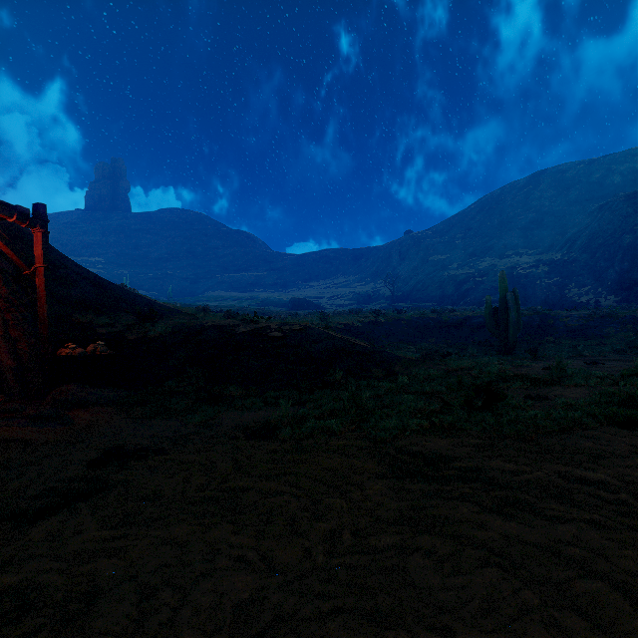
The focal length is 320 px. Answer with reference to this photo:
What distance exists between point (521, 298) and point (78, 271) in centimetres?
4591

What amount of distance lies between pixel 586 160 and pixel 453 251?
126 ft

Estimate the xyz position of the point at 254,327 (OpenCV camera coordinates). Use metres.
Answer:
(-2.11, 0.28, 10.49)

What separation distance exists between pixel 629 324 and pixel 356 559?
2692 centimetres

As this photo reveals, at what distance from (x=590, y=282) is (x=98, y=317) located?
161ft

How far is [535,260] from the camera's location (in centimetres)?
5022

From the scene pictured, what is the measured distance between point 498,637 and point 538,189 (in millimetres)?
90976

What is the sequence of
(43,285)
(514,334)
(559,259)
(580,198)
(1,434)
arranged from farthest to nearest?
(580,198)
(559,259)
(514,334)
(43,285)
(1,434)

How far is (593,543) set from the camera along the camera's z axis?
163cm

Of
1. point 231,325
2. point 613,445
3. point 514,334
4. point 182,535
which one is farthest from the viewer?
point 514,334

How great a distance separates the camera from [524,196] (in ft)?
240

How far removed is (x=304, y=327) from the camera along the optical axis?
11055 mm

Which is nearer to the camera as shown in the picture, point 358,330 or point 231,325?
point 231,325

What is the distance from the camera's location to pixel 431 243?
79125mm

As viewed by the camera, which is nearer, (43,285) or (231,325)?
(43,285)

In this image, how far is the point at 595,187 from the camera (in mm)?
62062

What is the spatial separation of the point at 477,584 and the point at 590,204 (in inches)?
3062

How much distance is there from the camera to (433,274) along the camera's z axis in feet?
202

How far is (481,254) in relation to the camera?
63.1 meters

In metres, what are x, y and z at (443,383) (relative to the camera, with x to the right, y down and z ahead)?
(3.16, 1.64, 8.12)

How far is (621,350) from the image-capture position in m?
14.7

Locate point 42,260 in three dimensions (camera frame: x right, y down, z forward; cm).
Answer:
(-683, -144, 788)

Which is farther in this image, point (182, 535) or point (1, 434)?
point (1, 434)
